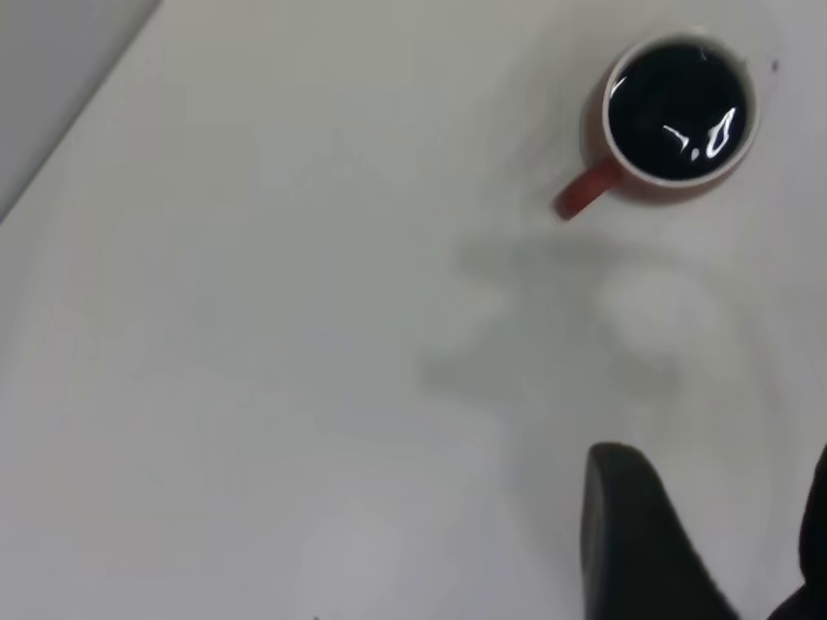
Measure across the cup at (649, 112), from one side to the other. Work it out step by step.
Physical span ≈ 9.0 cm
Opposite edges: (638, 44), (665, 202)
Apparent span = √((665 − 638)² + (202 − 44)²) = 160 px
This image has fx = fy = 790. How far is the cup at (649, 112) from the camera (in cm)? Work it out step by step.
Depth = focal length × physical span / apparent span = 790 × 9.0 / 160 = 44.4 cm
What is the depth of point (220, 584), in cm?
57.3
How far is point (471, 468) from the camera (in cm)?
53.5
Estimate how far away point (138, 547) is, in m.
0.58
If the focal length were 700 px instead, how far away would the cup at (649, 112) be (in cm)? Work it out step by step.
Depth = focal length × physical span / apparent span = 700 × 9.0 / 160 = 39.4 cm
